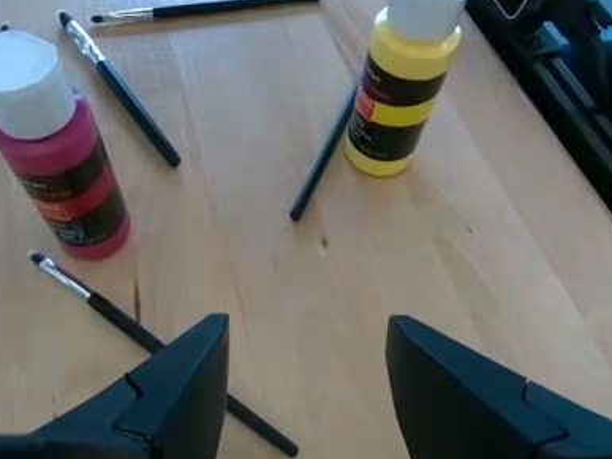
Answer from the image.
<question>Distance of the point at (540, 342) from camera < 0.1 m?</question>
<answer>no</answer>
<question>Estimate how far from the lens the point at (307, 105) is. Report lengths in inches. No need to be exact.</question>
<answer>Estimated at 11 in.</answer>
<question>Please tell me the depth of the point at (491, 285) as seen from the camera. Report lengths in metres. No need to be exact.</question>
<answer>About 0.24 m.</answer>
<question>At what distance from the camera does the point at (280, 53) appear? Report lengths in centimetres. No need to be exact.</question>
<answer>The camera is 30 cm from the point at (280, 53).</answer>
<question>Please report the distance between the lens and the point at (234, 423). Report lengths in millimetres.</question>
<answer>193 mm from the camera.</answer>
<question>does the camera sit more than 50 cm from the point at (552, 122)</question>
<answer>no</answer>
